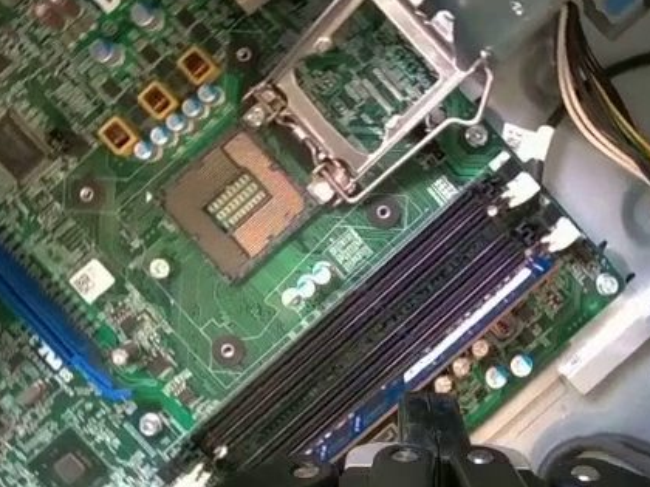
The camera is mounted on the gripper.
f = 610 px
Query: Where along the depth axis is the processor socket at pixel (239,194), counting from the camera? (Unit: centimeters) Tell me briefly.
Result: The range from the camera to the processor socket at pixel (239,194) is 22.0 cm.
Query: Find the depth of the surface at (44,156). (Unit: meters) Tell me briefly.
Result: The surface at (44,156) is at a depth of 0.223 m.
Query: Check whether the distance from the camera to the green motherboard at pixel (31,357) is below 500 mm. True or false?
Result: True.
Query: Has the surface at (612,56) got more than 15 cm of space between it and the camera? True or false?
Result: True.
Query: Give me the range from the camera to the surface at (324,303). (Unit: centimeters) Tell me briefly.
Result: Along the camera's viewing axis, the surface at (324,303) is 22.2 cm out.
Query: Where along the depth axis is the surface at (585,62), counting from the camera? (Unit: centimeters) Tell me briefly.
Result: The surface at (585,62) sits 20.0 cm from the camera.
